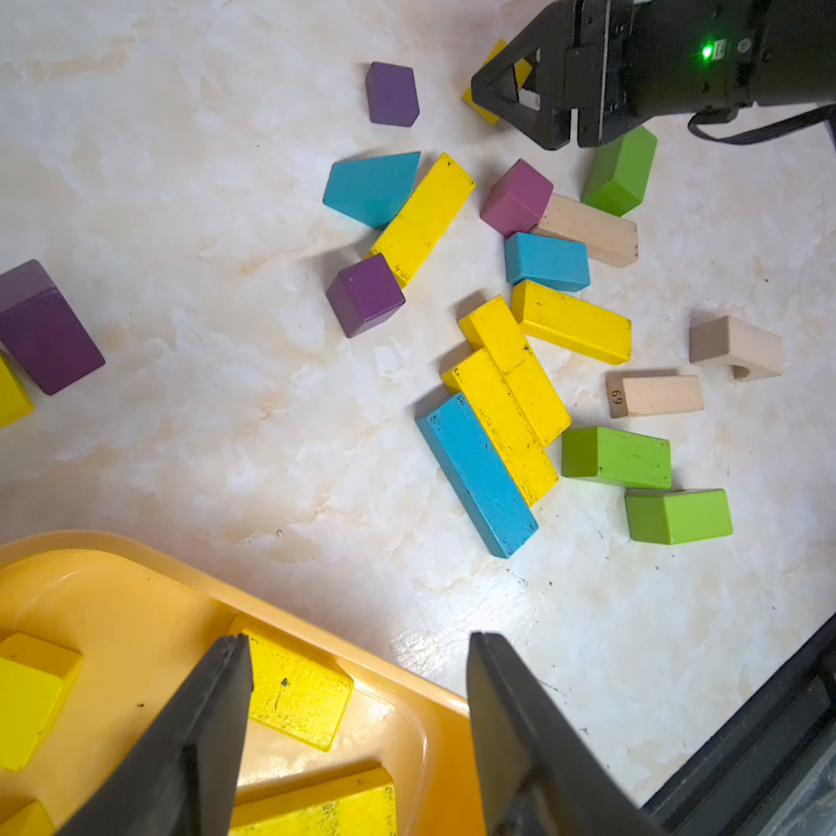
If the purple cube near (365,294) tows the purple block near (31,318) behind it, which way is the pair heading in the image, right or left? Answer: right
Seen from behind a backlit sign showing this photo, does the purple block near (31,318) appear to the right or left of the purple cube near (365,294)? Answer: right
